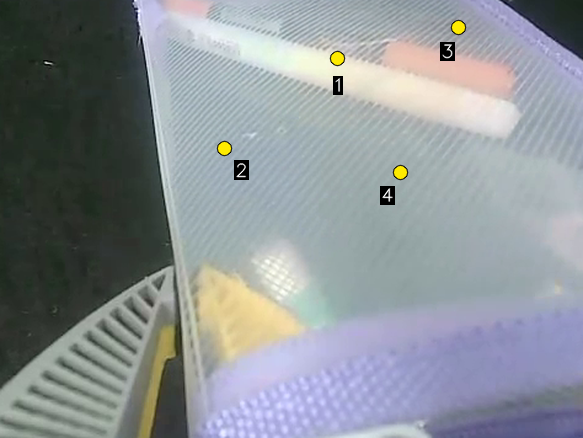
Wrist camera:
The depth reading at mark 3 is 10.1 in.
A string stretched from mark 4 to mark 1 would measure 2.3 in.
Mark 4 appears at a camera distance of 8.9 in.
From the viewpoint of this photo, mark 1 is 9.6 in away.
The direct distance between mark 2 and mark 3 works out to 4.9 in.
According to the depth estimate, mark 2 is 8.5 in from the camera.
